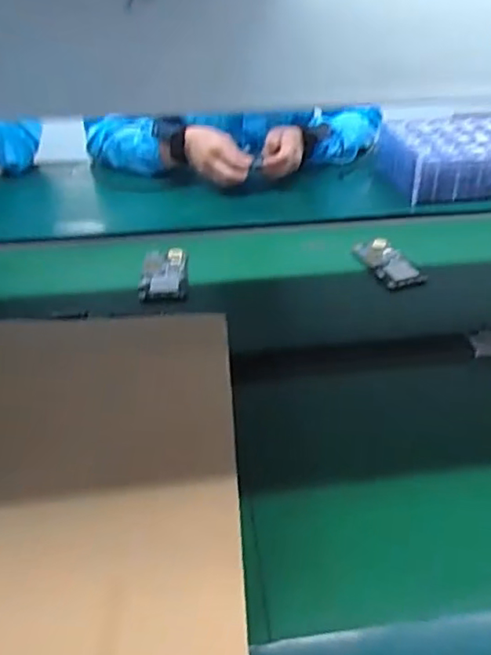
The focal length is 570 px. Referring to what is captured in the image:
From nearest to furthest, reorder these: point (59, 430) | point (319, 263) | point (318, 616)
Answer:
point (318, 616)
point (59, 430)
point (319, 263)

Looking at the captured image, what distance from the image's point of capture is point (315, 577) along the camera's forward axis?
0.53m

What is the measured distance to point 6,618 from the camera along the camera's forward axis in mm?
539

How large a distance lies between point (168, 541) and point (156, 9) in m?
0.58

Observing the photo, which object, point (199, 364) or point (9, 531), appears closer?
point (9, 531)

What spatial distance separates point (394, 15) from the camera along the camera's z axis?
0.18 metres

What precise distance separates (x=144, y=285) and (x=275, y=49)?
2.218 feet

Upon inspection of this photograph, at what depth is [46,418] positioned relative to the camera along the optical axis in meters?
0.55

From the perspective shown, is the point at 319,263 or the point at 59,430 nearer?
the point at 59,430

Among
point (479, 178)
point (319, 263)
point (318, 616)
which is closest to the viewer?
point (318, 616)

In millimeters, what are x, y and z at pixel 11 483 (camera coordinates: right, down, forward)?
(-211, 141, 532)

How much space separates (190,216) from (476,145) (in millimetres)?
570

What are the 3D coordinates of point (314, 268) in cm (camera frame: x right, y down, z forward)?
(10.7, -9.1, 87.1)

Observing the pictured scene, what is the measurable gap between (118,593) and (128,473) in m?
0.12

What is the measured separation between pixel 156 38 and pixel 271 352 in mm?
547

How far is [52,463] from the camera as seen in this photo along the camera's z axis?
56.0 centimetres

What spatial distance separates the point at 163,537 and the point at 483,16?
590mm

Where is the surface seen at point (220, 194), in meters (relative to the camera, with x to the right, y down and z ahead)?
(-0.051, -0.272, 1.161)

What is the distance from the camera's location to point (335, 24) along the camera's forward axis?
0.18 m

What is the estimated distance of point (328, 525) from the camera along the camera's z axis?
1.820ft

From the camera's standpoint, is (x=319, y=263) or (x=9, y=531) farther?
(x=319, y=263)

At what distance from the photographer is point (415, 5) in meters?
0.18

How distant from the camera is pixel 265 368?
0.69 m
